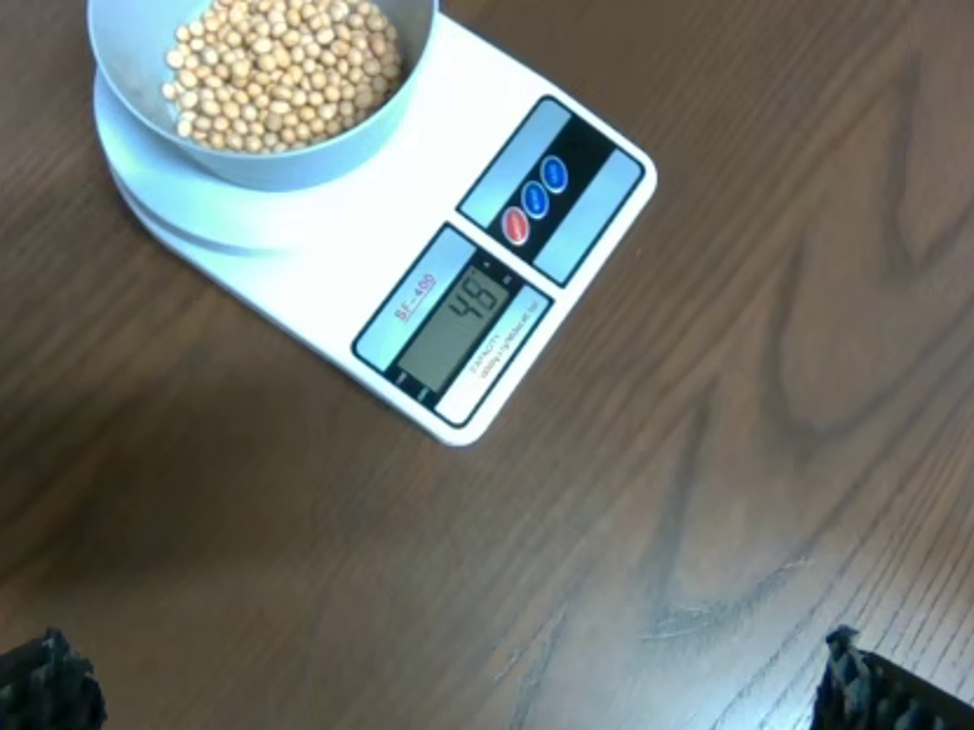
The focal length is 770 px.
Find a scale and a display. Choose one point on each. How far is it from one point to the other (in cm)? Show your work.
Scale: pixel (421, 261), depth ≈ 30.7 cm
Display: pixel (472, 303), depth ≈ 30.7 cm
Gap across the image ≈ 2.7 cm
Depth gap = 30.7 - 30.7 = 0.0 cm
Total distance = sqrt(gap across the image^2 + depth gap^2) = sqrt(2.7^2 + 0.0^2) = 2.7 cm
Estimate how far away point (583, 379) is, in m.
0.321
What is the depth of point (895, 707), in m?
0.080
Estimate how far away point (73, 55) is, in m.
0.345
